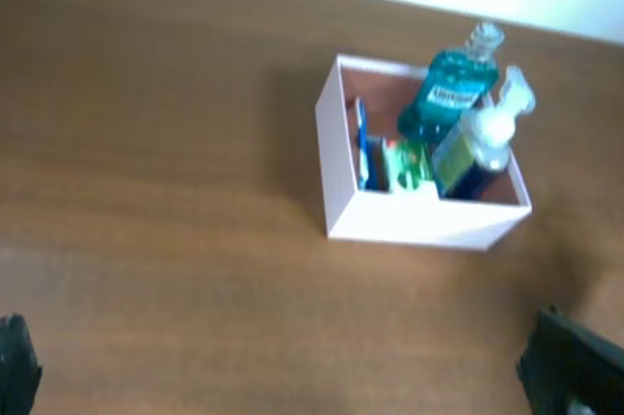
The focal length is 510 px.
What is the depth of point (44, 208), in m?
0.495
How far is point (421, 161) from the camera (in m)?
0.603
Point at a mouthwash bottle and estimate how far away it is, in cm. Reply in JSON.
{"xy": [460, 80], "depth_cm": 57.3}
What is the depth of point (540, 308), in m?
0.558
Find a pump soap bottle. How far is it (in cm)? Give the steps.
Pixel: (471, 158)
Edges: (440, 191), (531, 91)
Span in pixels = √((531 - 440)² + (191 - 91)²) = 135 px
Physical span ≈ 14.9 cm
Depth = focal length · physical span / span in pixels = 510 · 14.9 / 135 = 56.3 cm
